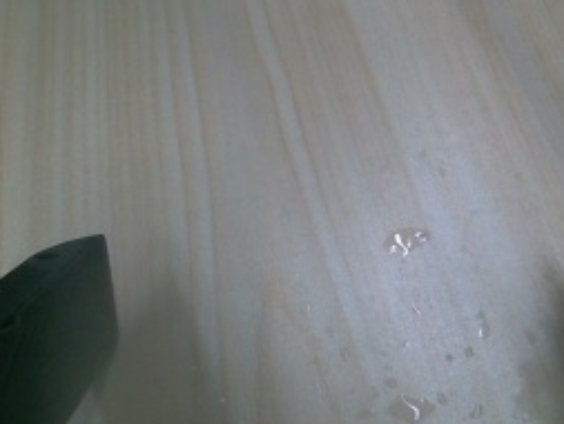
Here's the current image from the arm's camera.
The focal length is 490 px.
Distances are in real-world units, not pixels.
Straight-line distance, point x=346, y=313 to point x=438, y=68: 7 cm.
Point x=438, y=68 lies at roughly 13 cm from the camera.
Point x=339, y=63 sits 13 cm from the camera.
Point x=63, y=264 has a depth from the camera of 7 cm.
